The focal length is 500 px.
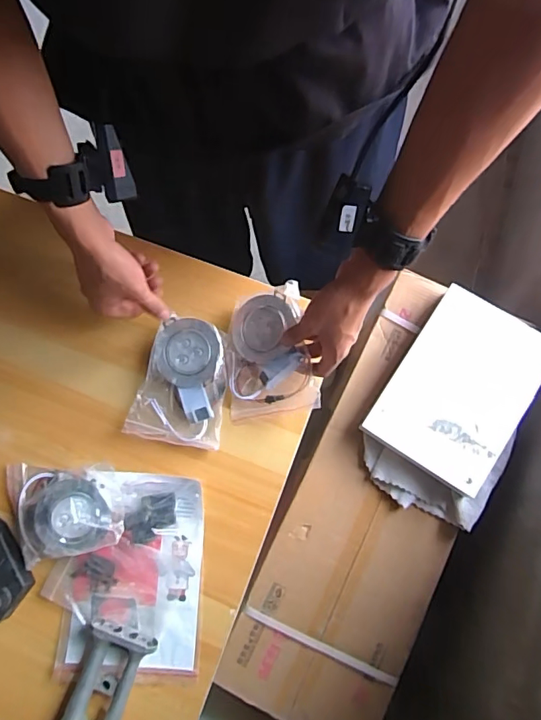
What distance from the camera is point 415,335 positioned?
0.866 m

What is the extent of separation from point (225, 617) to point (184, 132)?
0.511 meters

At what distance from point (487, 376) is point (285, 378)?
0.393 meters

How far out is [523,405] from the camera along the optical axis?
779 mm

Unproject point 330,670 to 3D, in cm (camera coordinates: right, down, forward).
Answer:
(9.3, 48.3, 77.2)

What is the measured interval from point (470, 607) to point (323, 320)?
2.044 feet

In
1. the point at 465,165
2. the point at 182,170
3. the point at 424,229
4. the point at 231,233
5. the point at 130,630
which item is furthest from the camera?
the point at 231,233

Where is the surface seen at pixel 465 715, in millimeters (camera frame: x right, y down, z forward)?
(297, 543, 756)

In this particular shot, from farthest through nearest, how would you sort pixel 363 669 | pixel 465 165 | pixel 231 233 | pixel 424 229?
pixel 363 669 > pixel 231 233 > pixel 424 229 > pixel 465 165

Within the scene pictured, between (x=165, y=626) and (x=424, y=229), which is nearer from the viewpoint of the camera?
(x=424, y=229)

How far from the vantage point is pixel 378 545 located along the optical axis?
81.4 cm

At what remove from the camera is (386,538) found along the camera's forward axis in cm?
81.5

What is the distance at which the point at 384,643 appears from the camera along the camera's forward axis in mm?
776

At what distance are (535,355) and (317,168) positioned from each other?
50.2 cm

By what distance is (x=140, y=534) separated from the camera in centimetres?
55.4

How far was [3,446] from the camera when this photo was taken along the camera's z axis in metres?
0.597

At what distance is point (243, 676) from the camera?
0.777m

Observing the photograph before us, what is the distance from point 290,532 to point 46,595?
0.387m

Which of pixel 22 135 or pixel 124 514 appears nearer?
pixel 22 135

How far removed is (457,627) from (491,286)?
2.649ft

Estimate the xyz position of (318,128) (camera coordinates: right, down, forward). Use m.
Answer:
(0.043, -0.209, 0.447)

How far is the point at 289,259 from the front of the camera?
2.431ft

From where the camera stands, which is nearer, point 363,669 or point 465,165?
point 465,165
